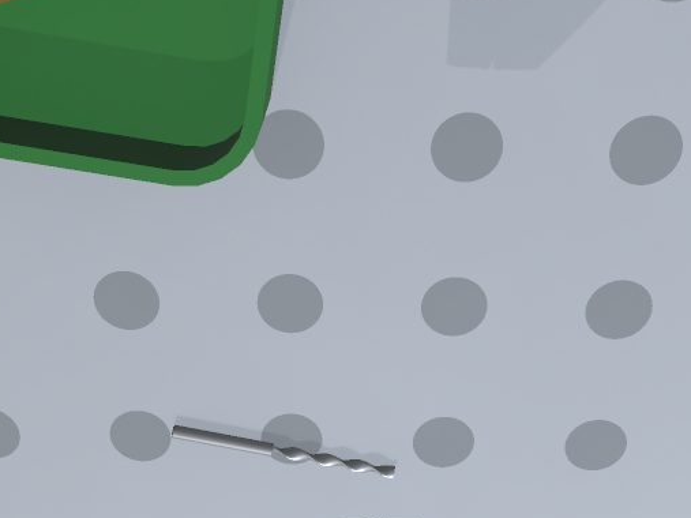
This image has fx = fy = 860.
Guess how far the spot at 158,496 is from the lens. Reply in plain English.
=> The spot at 158,496 appears at a camera distance of 24.1 centimeters.
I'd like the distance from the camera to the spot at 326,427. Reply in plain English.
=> The estimated depth of the spot at 326,427 from the camera is 23.1 centimeters.
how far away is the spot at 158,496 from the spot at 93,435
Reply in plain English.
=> The vector from the spot at 93,435 to the spot at 158,496 has a length of 2.6 centimeters.
